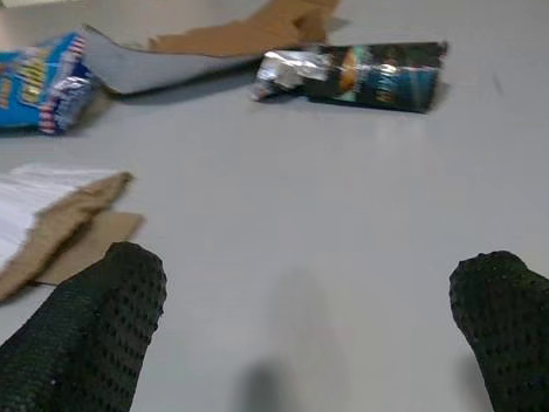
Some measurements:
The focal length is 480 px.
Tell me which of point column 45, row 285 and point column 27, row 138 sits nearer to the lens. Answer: point column 45, row 285
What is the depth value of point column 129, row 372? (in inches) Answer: 3.2
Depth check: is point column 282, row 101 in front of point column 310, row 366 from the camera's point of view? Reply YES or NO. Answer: NO
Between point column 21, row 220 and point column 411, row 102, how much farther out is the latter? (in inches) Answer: 2.1
